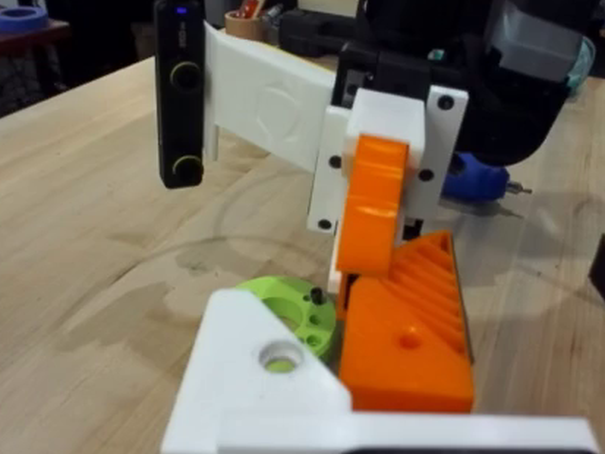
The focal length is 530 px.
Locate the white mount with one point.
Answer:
(270, 375)

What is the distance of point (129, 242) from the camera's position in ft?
1.488

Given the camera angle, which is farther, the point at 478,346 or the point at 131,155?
the point at 131,155

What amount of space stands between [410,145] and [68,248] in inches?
13.80

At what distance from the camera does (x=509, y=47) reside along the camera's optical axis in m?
0.279

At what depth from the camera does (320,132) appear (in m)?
0.246

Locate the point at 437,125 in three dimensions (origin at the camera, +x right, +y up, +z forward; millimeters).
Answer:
(60, 46, 234)

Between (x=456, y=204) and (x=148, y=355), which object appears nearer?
(x=148, y=355)

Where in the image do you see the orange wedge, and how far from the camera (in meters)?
(405,331), 0.102 meters

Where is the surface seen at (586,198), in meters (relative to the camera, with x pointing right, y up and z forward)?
(0.292, 0.029, 0.525)

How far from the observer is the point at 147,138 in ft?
2.009

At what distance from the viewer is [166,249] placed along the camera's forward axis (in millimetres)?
446

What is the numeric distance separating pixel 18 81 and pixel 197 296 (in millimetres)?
2457

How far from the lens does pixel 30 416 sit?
0.322 meters

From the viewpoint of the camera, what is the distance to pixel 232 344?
90 mm

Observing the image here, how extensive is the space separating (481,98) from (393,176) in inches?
6.16

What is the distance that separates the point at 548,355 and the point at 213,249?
0.269 m

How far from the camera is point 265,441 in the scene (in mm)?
69
